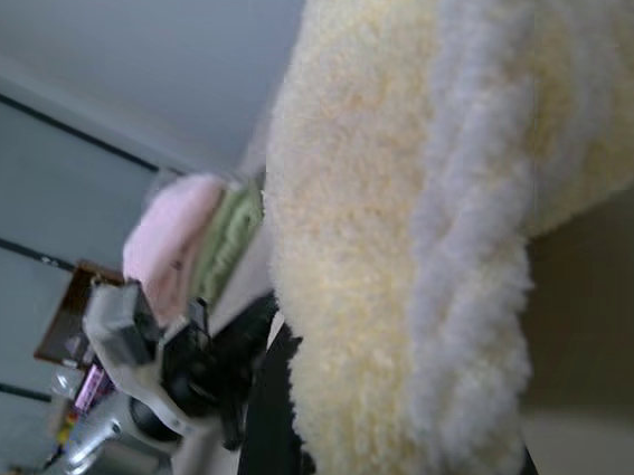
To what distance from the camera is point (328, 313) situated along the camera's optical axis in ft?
0.21

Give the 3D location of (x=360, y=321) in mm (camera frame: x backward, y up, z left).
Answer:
(-63, -12, -6)

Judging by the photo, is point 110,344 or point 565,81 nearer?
point 565,81

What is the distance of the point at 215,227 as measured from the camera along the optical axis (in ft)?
1.71

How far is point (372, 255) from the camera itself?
0.212ft

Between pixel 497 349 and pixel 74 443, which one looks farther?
pixel 74 443

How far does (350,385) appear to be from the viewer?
61 millimetres

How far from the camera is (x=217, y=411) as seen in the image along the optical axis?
0.29 meters

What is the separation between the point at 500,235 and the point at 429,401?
2.4 cm

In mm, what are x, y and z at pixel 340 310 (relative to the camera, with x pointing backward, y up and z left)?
(-64, -11, -3)

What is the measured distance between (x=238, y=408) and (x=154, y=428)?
0.196ft

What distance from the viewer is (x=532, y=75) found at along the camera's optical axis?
6.7 centimetres

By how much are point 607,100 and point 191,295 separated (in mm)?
503

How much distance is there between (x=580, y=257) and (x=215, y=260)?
44.5 cm

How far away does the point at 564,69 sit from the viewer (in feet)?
0.25

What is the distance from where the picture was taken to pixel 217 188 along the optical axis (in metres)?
0.51

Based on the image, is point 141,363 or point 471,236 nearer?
point 471,236
